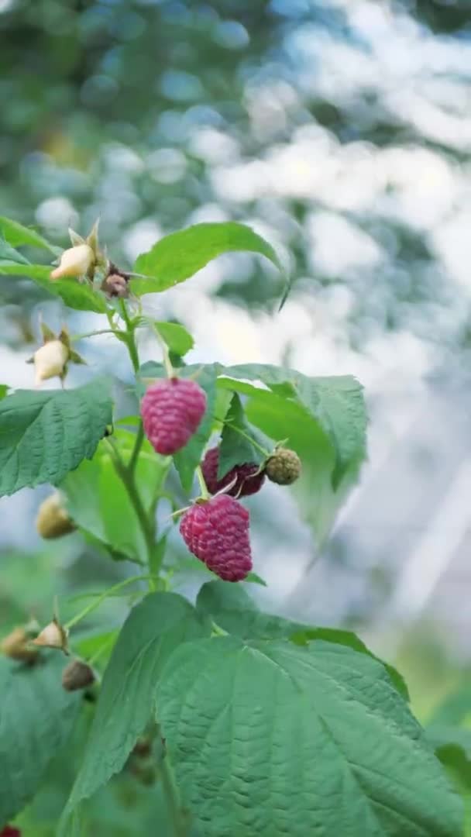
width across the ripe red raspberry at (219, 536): 0.016 meters
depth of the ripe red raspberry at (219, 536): 0.389 meters
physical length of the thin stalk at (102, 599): 0.027 meters
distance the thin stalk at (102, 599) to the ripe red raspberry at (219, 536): 0.068 meters
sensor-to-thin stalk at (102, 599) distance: 0.445 meters
